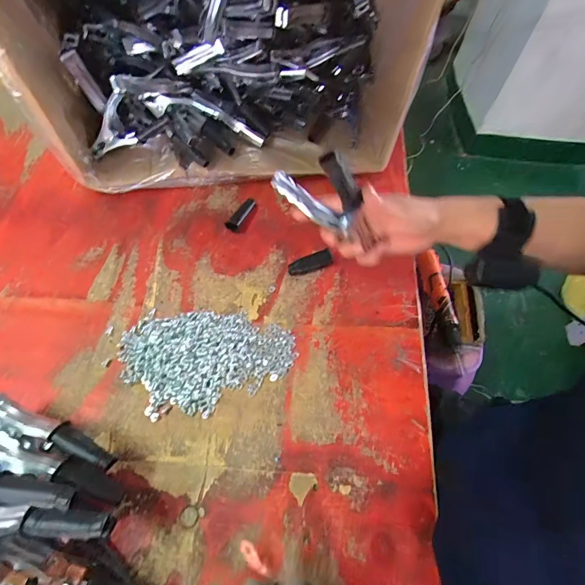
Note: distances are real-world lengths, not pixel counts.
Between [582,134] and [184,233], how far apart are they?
1799 millimetres

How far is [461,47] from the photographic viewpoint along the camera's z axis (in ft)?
5.214

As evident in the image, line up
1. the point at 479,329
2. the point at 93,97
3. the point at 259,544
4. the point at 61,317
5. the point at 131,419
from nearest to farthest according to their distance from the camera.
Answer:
the point at 259,544 → the point at 131,419 → the point at 61,317 → the point at 93,97 → the point at 479,329

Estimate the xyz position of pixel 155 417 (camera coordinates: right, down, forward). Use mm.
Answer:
(-154, 141, 400)

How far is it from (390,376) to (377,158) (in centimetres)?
36.9

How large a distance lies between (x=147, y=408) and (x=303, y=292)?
23.9 centimetres

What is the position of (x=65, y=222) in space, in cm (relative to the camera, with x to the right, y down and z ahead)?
(-33.2, -10.3, 52.1)

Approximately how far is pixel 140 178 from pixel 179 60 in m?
0.185

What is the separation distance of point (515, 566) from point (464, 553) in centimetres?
4.9

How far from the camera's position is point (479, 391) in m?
1.182

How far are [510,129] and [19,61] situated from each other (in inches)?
67.36

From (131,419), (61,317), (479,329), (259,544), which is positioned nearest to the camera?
(259,544)

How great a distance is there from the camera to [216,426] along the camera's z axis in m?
0.400

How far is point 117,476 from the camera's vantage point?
373 mm

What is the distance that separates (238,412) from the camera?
16.02 inches

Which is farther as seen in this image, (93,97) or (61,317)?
(93,97)

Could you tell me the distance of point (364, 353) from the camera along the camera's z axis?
0.449 m

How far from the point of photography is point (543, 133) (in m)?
1.504

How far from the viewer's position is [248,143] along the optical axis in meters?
0.578

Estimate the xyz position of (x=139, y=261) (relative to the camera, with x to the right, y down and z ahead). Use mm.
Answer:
(-217, -43, 505)

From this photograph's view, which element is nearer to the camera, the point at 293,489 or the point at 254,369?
the point at 293,489

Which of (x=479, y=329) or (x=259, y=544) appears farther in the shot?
(x=479, y=329)

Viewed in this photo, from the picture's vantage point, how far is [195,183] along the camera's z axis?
1.848 feet
